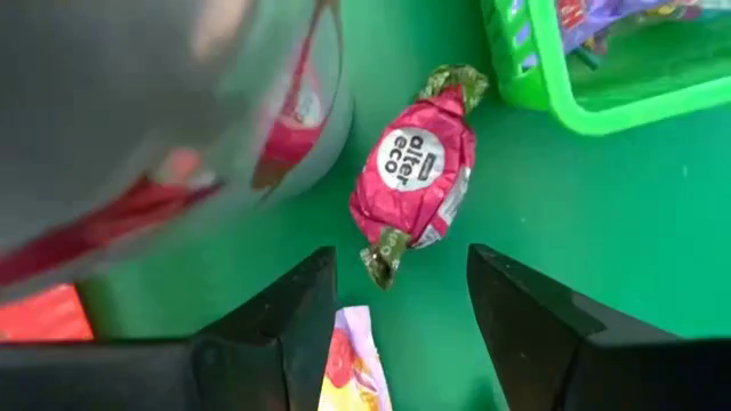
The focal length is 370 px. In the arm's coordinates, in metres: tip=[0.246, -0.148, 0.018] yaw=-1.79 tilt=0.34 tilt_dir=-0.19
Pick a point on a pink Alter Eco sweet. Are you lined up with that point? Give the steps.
Pink Alter Eco sweet: pixel (414, 171)
Where the gripper would land: (398, 267)
Offset right in the picture ≈ 0.005 m
Offset up in the picture ≈ 0.029 m
Picture right, in the arm's axes = (cos(yaw), sin(yaw)) = (cos(-1.79), sin(-1.79)) = (-0.217, -0.976)
Picture up, in the arm's axes = (-sin(yaw), cos(yaw)) = (0.976, -0.217)
Move = offset right · picture right + offset up · picture up = 0.005 · (-0.217, -0.976) + 0.029 · (0.976, -0.217) = (0.027, -0.011) m
Target = tip + move = (0.246, -0.148) + (0.027, -0.011) = (0.273, -0.159) m
Length of the move = √(0.027² + (-0.011)²) = 0.029 m
Lined up (within 0.02 m)? 0.029 ≥ 0.02, so no
